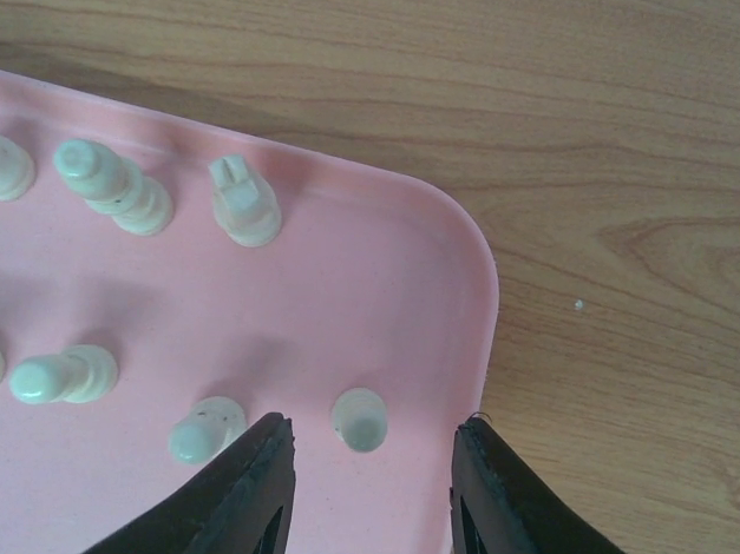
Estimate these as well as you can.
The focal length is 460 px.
From this vantage point, how far off is pixel 451,232, in centimeters?
14.0

Guess how far pixel 387,35 is from the lens. [centimeters]
15.6

So how far away from us is pixel 673,485 in this picture, in centimeters?
14.3

How far does pixel 504,284 lie from the point of view of this shot, in centimeters?
14.8

Tell me the distance between pixel 504,284 and pixel 387,35. [centimeters]
9.3

Give the 3D distance separating pixel 700,189 and pixel 691,173. [centimeters]
0.6

How far into the scene is pixel 691,173, counting from the camera, in centimeters?
15.9

Could you estimate how far pixel 700,189 is from the camera, in centimeters?
15.8

